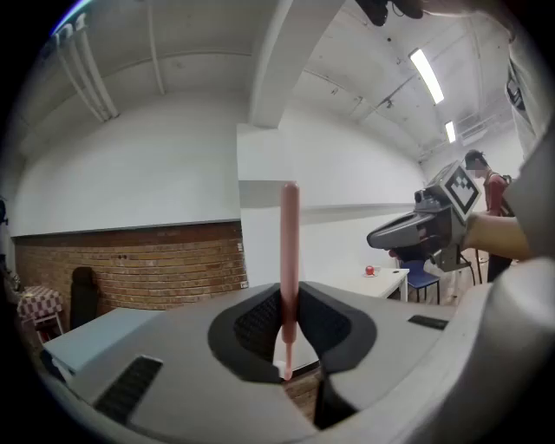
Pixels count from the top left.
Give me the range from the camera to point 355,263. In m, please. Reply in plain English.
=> The estimated depth of point 355,263 from the camera is 1.29 m.
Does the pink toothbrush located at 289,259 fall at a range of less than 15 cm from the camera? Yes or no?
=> yes
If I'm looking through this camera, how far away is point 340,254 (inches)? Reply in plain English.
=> Point 340,254 lies at roughly 49 in from the camera.
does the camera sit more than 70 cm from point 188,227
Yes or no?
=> yes
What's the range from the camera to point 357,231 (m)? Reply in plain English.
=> The z-distance from the camera to point 357,231 is 1.40 m.
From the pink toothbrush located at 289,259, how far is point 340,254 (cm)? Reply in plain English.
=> The actual distance between the pink toothbrush located at 289,259 and point 340,254 is close to 135 cm.
